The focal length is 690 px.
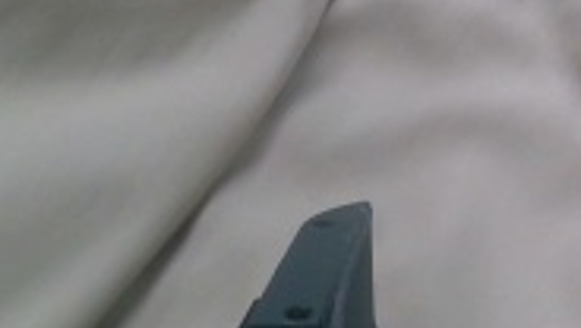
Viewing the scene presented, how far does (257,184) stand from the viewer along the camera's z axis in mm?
194

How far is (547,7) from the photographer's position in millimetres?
239

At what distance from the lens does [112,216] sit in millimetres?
179

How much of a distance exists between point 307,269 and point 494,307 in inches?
4.14

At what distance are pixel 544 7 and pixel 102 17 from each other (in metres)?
0.147

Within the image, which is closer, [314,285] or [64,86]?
[314,285]

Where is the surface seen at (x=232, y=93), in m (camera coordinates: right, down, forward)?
(-0.016, -0.020, 0.207)

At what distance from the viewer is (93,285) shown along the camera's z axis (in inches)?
6.66

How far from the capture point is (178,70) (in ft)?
0.684

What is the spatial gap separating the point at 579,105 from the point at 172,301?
13.8 cm

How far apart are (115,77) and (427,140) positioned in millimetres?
89

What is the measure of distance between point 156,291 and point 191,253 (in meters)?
0.013

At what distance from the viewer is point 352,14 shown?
236 millimetres

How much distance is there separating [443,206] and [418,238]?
0.013 meters

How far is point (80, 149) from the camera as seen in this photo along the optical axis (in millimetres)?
189

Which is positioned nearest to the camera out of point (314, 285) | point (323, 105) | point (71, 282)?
point (314, 285)

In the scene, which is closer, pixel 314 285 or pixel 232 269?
pixel 314 285

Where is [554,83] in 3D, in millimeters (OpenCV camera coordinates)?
(87, -27, 216)

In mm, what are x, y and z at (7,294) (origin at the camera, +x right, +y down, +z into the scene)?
(-61, 29, 164)

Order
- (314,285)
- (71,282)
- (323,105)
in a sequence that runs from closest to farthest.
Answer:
1. (314,285)
2. (71,282)
3. (323,105)

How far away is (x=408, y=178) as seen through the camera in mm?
196

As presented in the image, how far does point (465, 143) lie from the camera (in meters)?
0.203
